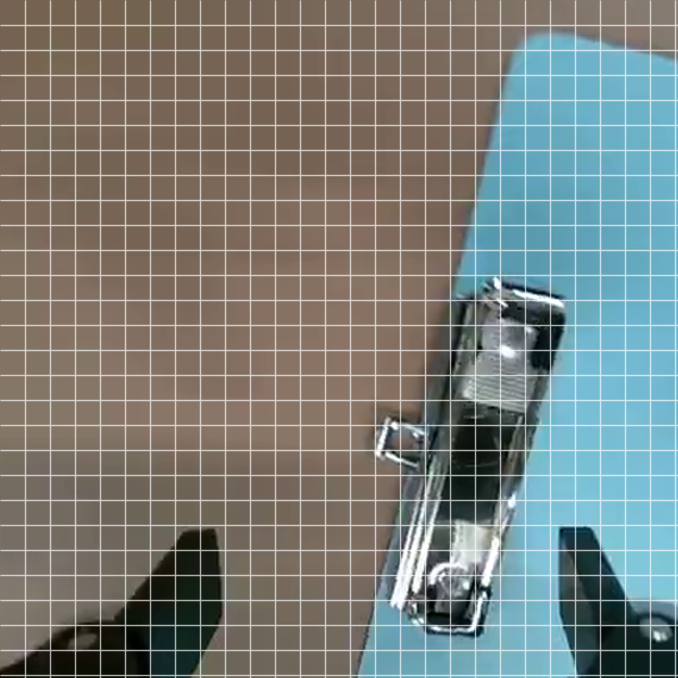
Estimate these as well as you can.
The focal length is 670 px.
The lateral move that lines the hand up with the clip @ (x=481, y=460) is 0.022 m right.
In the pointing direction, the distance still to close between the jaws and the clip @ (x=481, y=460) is 0.020 m.
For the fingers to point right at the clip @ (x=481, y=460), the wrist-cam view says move up.
